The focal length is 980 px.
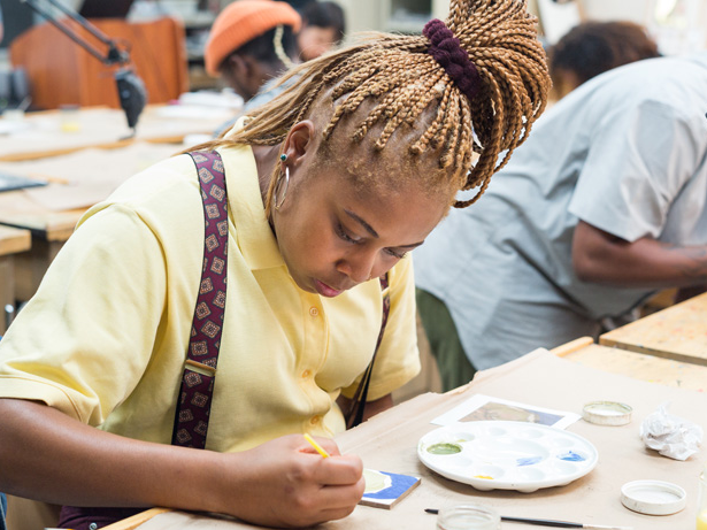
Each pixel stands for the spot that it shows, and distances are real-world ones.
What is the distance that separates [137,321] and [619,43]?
1.92 meters

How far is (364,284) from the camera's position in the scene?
1.39 meters

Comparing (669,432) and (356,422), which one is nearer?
(669,432)

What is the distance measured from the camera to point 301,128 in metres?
1.18

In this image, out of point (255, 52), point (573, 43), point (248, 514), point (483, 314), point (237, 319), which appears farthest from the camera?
point (255, 52)

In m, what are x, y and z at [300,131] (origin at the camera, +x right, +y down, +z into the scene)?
(-0.06, -0.16, 1.18)

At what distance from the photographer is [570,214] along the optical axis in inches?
83.0

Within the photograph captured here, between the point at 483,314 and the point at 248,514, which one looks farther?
the point at 483,314

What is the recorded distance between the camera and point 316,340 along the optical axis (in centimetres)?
130

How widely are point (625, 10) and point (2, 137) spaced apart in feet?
10.7

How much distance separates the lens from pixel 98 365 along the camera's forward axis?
1087 mm

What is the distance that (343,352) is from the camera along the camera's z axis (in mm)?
1357

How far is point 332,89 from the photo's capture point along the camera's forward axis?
118 centimetres

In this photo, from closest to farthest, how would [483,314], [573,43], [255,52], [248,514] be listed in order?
[248,514], [483,314], [573,43], [255,52]

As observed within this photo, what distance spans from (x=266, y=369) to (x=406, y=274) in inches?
12.9

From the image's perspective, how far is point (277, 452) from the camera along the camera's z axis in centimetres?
103

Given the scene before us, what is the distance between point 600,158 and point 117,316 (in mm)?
1249

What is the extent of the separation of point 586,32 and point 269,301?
1754 mm

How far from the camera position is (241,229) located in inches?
48.8

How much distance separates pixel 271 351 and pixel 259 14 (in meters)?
2.31

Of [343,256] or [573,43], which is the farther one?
[573,43]

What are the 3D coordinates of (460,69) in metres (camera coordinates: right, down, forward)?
(0.13, -0.23, 1.16)

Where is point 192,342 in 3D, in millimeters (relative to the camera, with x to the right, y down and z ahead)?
(-194, 93, 1188)
